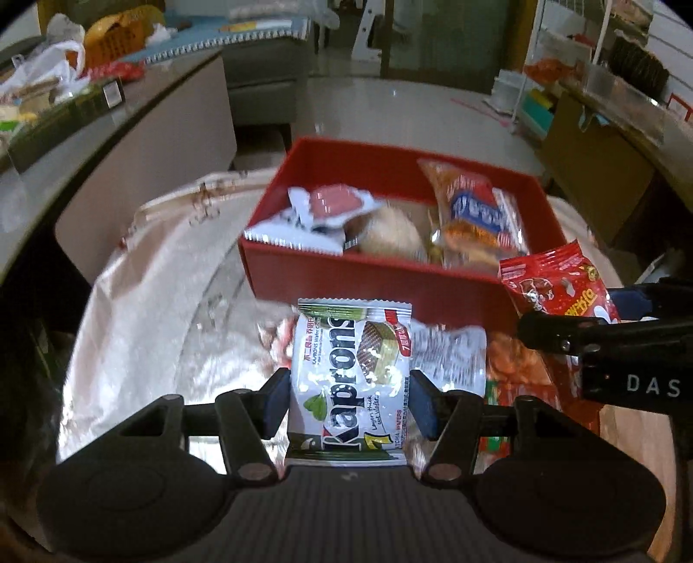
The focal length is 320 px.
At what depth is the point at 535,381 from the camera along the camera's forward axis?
0.725ft

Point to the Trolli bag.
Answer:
(558, 286)

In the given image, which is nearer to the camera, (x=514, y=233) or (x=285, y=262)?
(x=285, y=262)

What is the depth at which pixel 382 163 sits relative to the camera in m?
0.335

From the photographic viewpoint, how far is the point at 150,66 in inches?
17.32

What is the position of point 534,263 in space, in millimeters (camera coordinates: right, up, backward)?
(101, 20, -154)

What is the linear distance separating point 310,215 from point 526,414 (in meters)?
0.229

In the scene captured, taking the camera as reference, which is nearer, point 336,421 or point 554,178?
point 336,421

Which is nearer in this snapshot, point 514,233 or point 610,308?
point 610,308

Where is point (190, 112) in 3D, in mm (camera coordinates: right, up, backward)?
(-272, 323, -435)

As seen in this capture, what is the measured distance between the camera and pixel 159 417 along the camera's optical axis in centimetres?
7.6

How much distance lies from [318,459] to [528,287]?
131 millimetres

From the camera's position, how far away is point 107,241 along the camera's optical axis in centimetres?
27.7

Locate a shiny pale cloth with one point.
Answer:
[147,277]

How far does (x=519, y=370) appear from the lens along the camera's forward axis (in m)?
0.232

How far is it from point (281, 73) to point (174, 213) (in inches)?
22.95

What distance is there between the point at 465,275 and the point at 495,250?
56mm

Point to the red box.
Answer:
[372,277]

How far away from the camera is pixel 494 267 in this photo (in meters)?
0.249

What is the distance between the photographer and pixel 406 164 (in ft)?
1.087
